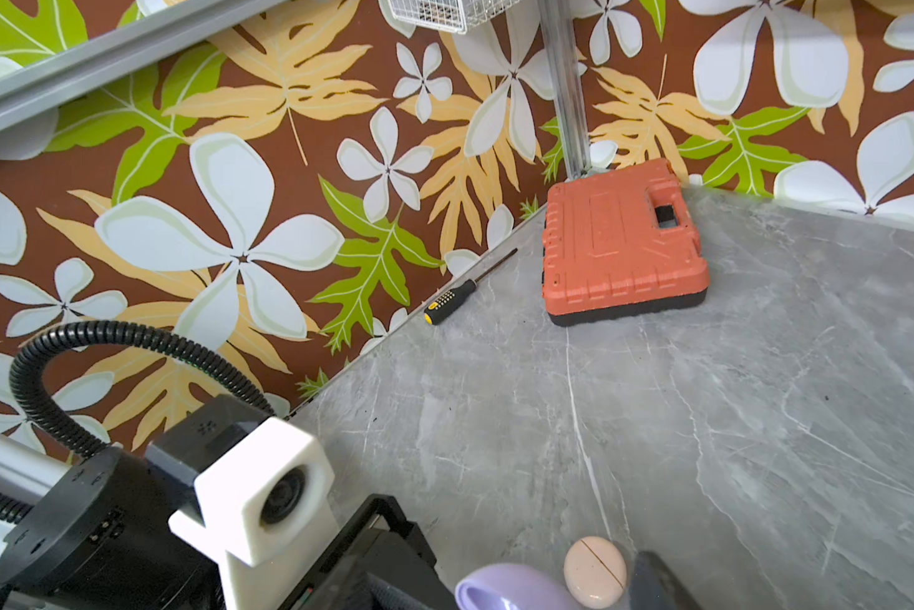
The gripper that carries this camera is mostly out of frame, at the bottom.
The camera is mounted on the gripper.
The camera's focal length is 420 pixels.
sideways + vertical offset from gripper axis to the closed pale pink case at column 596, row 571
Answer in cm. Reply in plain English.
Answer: The in-plane displacement from the gripper axis to the closed pale pink case at column 596, row 571 amounts to 8.2 centimeters right and 21.6 centimeters down.
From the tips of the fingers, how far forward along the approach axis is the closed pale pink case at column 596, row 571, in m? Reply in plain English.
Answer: The along-axis distance from the fingertips to the closed pale pink case at column 596, row 571 works out to 0.161 meters.
